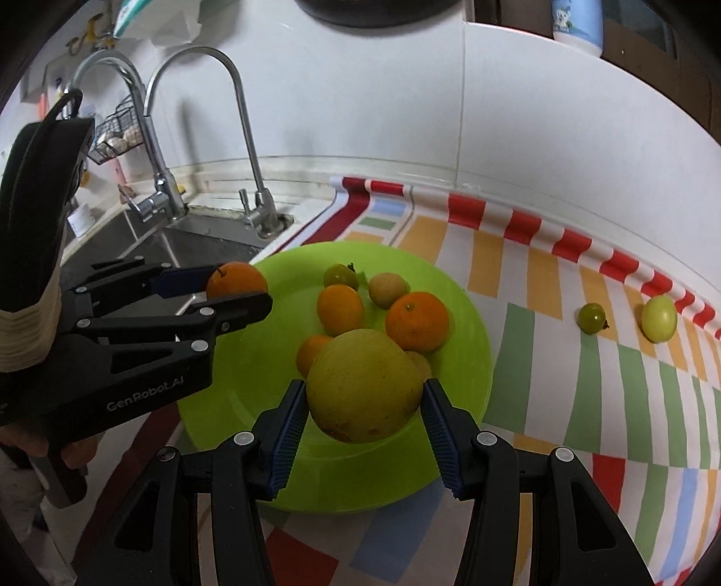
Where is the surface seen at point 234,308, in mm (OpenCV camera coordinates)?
(-68, -1, 134)

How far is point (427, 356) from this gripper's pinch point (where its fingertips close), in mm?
65

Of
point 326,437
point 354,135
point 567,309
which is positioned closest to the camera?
point 326,437

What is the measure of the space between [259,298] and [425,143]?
0.258 m

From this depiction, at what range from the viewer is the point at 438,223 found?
0.310 metres

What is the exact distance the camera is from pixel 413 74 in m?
0.215

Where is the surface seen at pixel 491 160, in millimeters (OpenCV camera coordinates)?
(141, -167, 253)

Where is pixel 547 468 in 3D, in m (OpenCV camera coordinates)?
(0.055, 0.048, 0.061)

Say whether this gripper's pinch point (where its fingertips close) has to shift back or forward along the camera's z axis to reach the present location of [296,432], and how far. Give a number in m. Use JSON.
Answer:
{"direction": "back", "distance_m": 0.034}

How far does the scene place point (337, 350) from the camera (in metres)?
0.111

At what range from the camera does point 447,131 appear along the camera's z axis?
0.828 ft

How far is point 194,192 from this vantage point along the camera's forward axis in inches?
18.89

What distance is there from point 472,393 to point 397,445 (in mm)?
54

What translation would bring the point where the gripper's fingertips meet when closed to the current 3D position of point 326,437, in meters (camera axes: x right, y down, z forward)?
(-0.023, 0.037, 0.019)

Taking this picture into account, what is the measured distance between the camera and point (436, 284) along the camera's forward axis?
0.214 m

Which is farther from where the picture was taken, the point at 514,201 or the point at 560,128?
the point at 514,201

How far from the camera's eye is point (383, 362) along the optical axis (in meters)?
0.105

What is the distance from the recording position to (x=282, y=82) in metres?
0.270

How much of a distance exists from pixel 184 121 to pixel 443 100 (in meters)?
0.488

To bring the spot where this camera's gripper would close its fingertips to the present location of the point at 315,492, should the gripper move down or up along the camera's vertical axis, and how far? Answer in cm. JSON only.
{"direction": "down", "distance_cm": 5.5}

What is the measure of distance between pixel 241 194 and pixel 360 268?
0.175 metres

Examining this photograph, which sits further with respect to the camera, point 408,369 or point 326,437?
point 326,437

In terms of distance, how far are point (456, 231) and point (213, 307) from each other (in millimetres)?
267

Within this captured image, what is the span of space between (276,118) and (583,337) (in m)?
0.459

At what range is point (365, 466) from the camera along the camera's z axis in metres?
0.130

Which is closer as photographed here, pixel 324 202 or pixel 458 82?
pixel 458 82

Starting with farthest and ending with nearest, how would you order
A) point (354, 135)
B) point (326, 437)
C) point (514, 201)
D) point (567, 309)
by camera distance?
point (354, 135)
point (514, 201)
point (567, 309)
point (326, 437)
